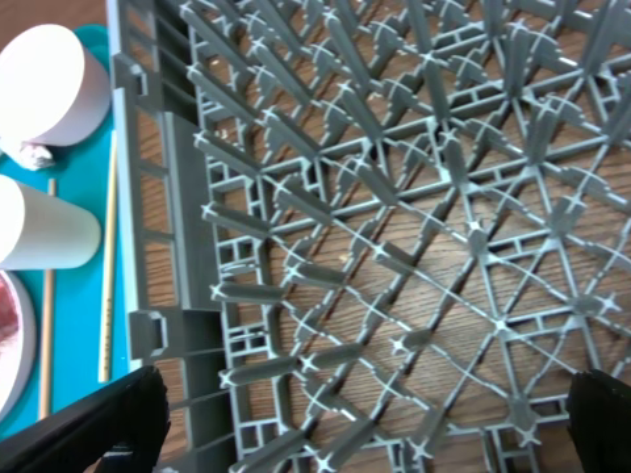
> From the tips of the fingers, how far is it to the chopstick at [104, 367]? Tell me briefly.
37.2 cm, roughly.
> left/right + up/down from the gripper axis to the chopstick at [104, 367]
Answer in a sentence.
Go 23.4 cm to the left and 19.0 cm down.
